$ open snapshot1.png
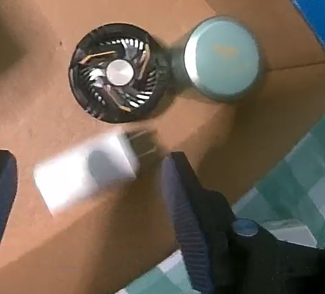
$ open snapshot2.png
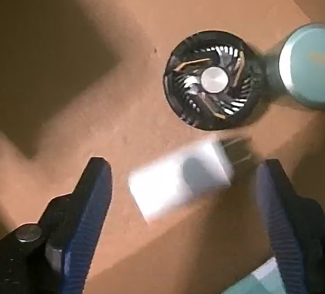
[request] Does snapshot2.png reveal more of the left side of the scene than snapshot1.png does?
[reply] yes
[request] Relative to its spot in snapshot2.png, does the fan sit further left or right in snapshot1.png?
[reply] left
